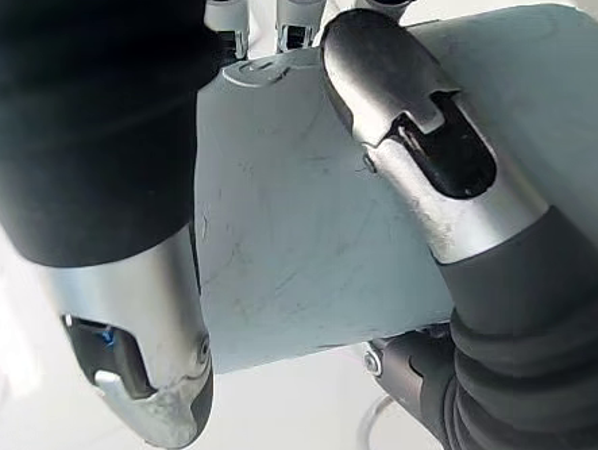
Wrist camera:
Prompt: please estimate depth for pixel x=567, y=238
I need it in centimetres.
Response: Roughly 8.5 cm

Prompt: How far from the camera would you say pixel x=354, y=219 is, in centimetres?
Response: Roughly 9.2 cm

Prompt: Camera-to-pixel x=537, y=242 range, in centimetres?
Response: Roughly 8.3 cm

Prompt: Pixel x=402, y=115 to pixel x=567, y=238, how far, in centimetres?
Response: Roughly 4.0 cm

